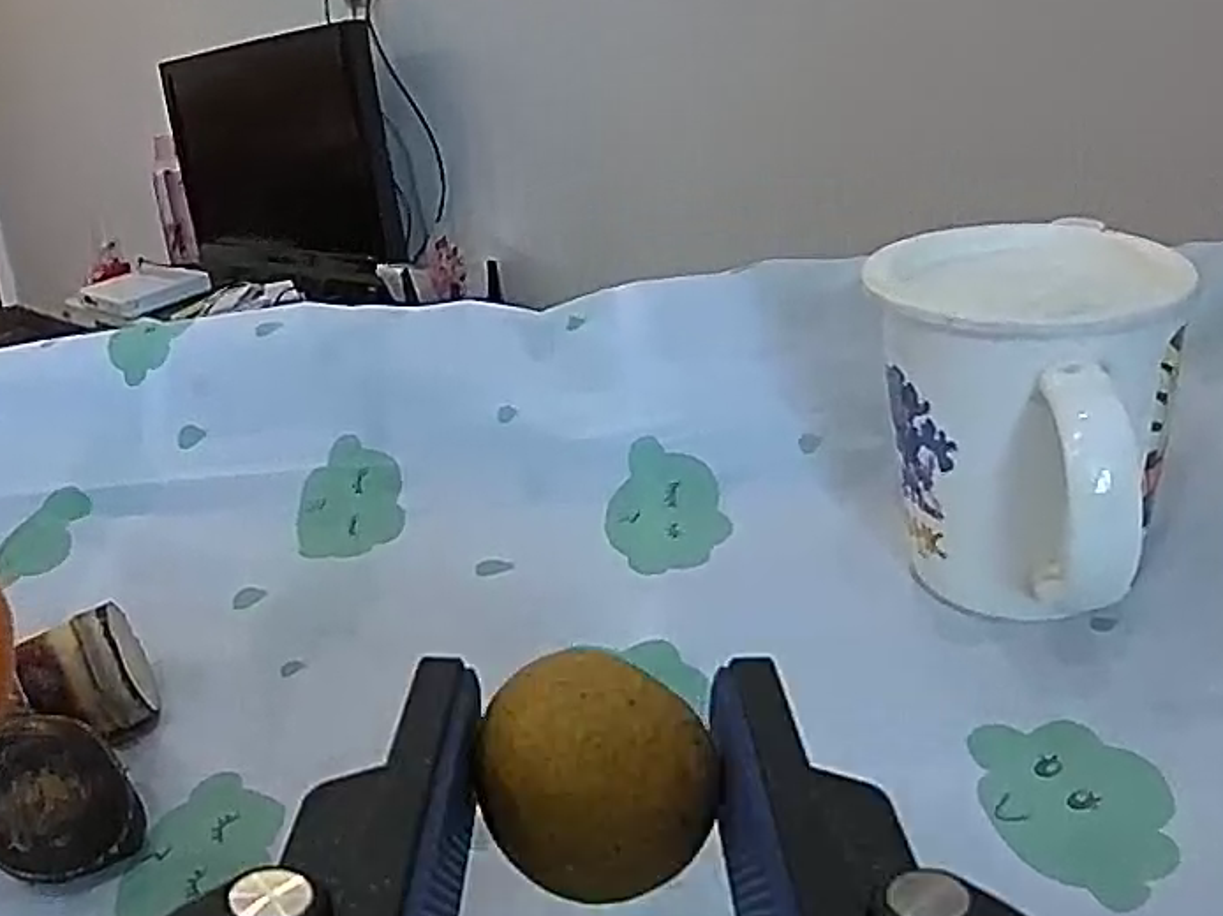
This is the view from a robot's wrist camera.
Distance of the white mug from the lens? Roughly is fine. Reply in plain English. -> Measured from the camera, the white mug is 253mm away.
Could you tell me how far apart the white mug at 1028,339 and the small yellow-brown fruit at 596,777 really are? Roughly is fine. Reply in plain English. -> The distance of the white mug at 1028,339 from the small yellow-brown fruit at 596,777 is about 192mm.
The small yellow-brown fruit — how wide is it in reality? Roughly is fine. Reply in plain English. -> The small yellow-brown fruit has a width of 26mm.
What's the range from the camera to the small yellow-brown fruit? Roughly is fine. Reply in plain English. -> The photo places the small yellow-brown fruit at a depth of 103mm.
